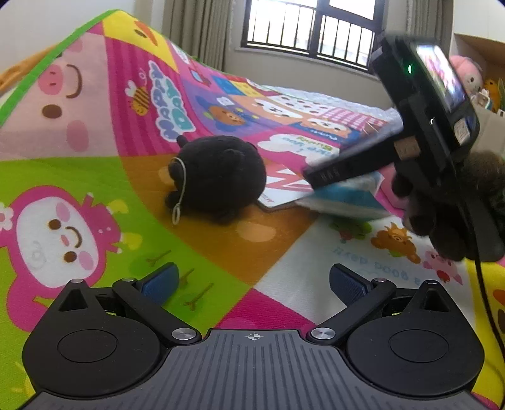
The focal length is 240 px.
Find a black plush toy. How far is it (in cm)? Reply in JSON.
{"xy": [218, 174], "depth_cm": 18.9}
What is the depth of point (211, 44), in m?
1.61
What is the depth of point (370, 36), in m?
1.70
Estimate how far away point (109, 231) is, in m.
0.17
